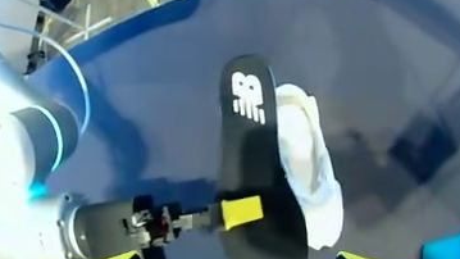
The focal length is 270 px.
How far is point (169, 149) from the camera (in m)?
0.568
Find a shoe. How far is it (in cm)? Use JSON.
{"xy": [304, 154], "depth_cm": 40.6}
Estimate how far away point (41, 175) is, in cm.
27.0
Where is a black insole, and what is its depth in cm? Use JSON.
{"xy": [267, 250], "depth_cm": 25.8}
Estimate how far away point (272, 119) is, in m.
0.268
